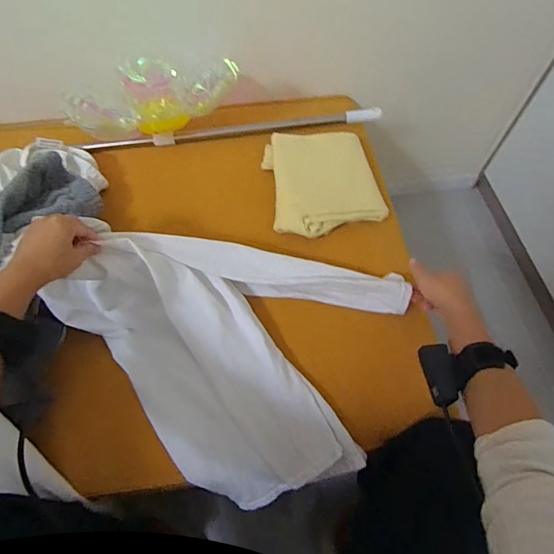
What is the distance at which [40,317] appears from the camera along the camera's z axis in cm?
52.0

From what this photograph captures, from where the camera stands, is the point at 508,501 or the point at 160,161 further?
the point at 160,161

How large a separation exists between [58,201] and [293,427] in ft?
1.611

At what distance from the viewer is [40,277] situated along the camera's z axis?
437mm

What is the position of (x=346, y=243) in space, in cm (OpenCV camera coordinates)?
(12.0, -5.8, 67.8)

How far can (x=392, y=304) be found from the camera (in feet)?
2.008

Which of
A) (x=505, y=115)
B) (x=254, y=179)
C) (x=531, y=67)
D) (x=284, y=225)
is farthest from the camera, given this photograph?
(x=505, y=115)

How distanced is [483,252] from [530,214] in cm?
17.9

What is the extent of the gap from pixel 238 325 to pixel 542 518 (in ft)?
1.284

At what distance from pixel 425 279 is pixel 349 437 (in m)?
0.250

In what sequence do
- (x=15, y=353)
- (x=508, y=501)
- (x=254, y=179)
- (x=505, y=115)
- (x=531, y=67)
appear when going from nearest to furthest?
1. (x=508, y=501)
2. (x=15, y=353)
3. (x=254, y=179)
4. (x=531, y=67)
5. (x=505, y=115)

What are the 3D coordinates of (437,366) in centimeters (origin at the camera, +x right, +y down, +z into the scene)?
(19.5, 10.9, 47.6)

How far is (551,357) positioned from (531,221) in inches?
14.48

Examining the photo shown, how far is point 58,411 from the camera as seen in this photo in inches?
20.62

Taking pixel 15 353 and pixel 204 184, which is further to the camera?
pixel 204 184

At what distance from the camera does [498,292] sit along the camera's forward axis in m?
1.168

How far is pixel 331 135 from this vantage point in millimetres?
769

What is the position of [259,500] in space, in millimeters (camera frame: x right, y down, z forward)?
(-27, 331, 580)

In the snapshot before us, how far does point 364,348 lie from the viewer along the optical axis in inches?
23.90

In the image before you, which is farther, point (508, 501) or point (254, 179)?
point (254, 179)

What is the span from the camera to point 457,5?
850 mm

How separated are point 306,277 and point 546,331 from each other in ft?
2.673

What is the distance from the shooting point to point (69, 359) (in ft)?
1.783
